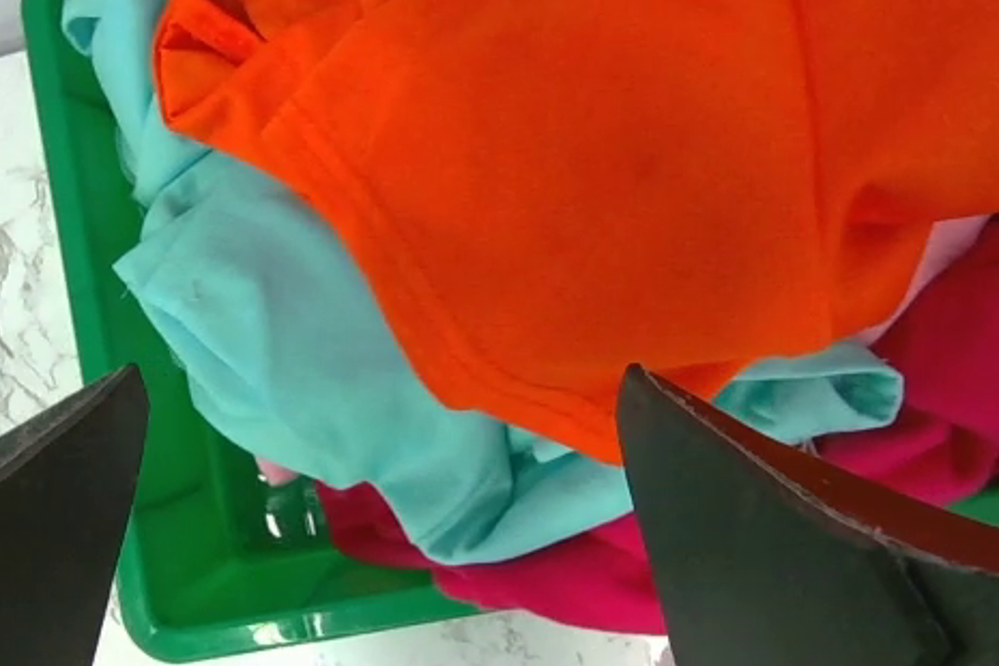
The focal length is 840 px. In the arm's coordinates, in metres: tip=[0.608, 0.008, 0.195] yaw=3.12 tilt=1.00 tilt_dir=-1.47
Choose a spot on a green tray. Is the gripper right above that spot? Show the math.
Green tray: at (168, 576)
Where the gripper would land: (433, 389)
Error right in the picture ≈ -0.098 m
Error up in the picture ≈ -0.063 m
Picture right, in the arm's axes = (cos(yaw), sin(yaw)) = (cos(3.12), sin(3.12)) = (-1.000, 0.022)
Picture up, in the arm's axes = (-sin(yaw), cos(yaw)) = (-0.022, -1.000)
Move = error right * picture right + error up * picture up = -0.098 * (-1.000, 0.022) + (-0.063) * (-0.022, -1.000) = (0.099, 0.061) m
Target = tip + move = (0.608, 0.008) + (0.099, 0.061) = (0.707, 0.069) m
Length of the move = sqrt(0.099^2 + 0.061^2) = 0.116 m
Lined up (within 0.02 m)? 0.116 >= 0.02, so no
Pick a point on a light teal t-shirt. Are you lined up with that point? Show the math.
Light teal t-shirt: at (286, 338)
Where the gripper would land: (433, 389)
Error right in the picture ≈ -0.050 m
Error up in the picture ≈ 0.016 m
Picture right, in the arm's axes = (cos(yaw), sin(yaw)) = (cos(3.12), sin(3.12)) = (-1.000, 0.022)
Picture up, in the arm's axes = (-sin(yaw), cos(yaw)) = (-0.022, -1.000)
Move = error right * picture right + error up * picture up = -0.050 * (-1.000, 0.022) + 0.016 * (-0.022, -1.000) = (0.050, -0.017) m
Target = tip + move = (0.608, 0.008) + (0.050, -0.017) = (0.658, -0.009) m
Length of the move = sqrt(0.050^2 + (-0.017)^2) = 0.053 m
Lined up (within 0.02 m)? 0.053 >= 0.02, so no
